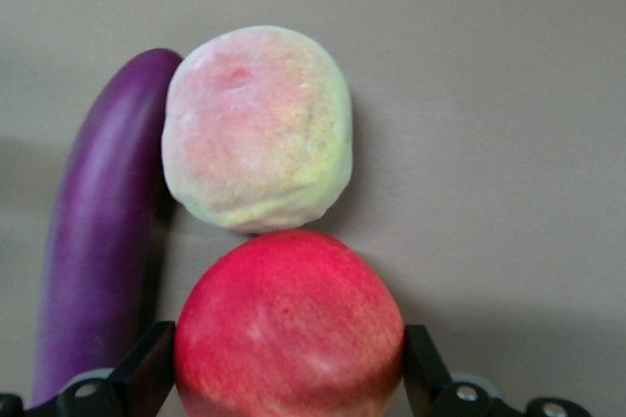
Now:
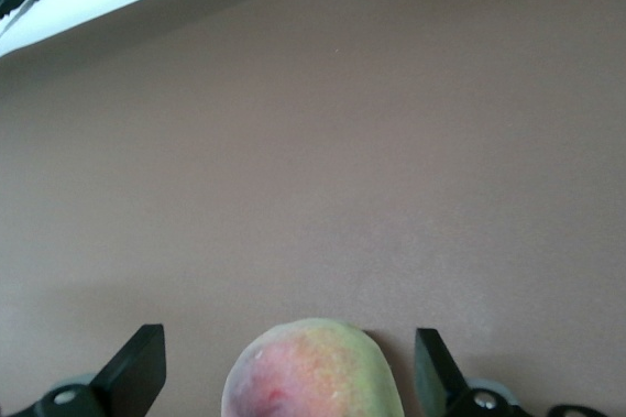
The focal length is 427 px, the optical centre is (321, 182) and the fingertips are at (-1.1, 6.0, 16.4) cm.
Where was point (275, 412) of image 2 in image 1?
[236, 88]
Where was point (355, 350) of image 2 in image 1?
[329, 62]
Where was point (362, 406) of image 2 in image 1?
[327, 106]
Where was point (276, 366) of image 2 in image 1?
[244, 48]
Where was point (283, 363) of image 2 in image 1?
[252, 47]
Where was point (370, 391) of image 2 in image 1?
[337, 98]
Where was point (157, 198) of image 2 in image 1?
out of view
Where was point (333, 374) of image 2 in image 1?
[305, 68]
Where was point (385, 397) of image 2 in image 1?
[346, 113]
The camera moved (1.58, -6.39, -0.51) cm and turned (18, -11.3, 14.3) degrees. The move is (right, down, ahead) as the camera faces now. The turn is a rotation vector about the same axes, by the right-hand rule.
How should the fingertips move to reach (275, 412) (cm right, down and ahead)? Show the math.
Same point in image 1: (236, 88)
Lens distortion: small
Corrected for the turn = (236, 88) rotated by (-18, 11.3, -14.3) degrees = (318, 236)
Disparity in y = 236 - 412 = -176 px
Pixels from centre = 236 - 182 = 54 px
Depth = (focal length · move down - pixels from centre · move ahead) / disparity = (427 · (-6.39) - 54 · (-0.51)) / (-176) = (-2728.53 - (-27.54)) / (-176) = -2700.99 / (-176) = 15.3 cm
Right of the camera = (x - centre x) · depth / focal length = (275 - 321) · 15.3 / 427 = -1.6 cm
Down from the camera = (y - centre y) · depth / focal length = (412 - 182) · 15.3 / 427 = 8.2 cm
Offset = (right, down, depth) - fingertips = (-1.6, 8.2, 15.3) - (-1.1, 6.0, 16.4) = (-0.5, 2.2, -1.1) cm
Is that point where the fingertips would close? no
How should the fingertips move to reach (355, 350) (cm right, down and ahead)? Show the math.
Same point in image 1: (329, 62)
Lens distortion: small
Corrected for the turn = (329, 62) rotated by (-18, 11.3, -14.3) degrees = (399, 189)
Disparity in y = 189 - 350 = -161 px
Pixels from centre = 189 - 182 = 7 px
Depth = (focal length · move down - pixels from centre · move ahead) / disparity = (427 · (-6.39) - 7 · (-0.51)) / (-161) = (-2728.53 - (-3.57)) / (-161) = -2724.96 / (-161) = 16.9 cm
Right of the camera = (x - centre x) · depth / focal length = (355 - 321) · 16.9 / 427 = 1.3 cm
Down from the camera = (y - centre y) · depth / focal length = (350 - 182) · 16.9 / 427 = 6.6 cm
Offset = (right, down, depth) - fingertips = (1.3, 6.6, 16.9) - (-1.1, 6.0, 16.4) = (2.4, 0.6, 0.5) cm
Is that point where the fingertips would close? maybe
